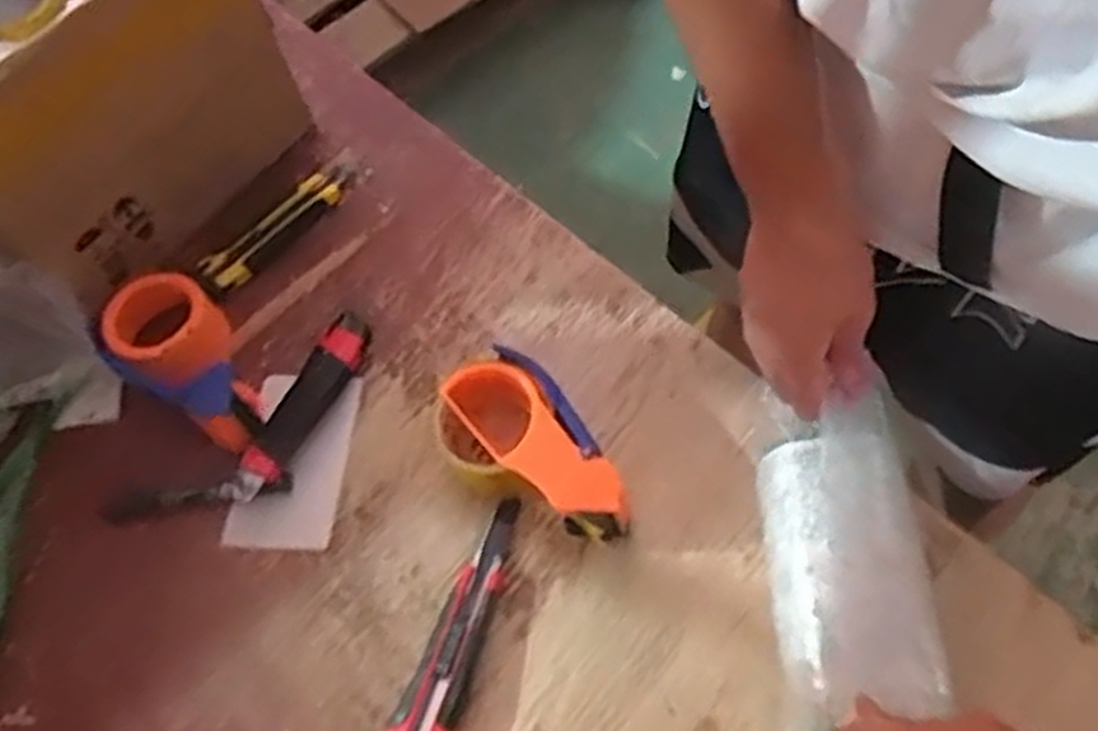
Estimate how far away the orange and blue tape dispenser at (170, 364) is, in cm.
71.6
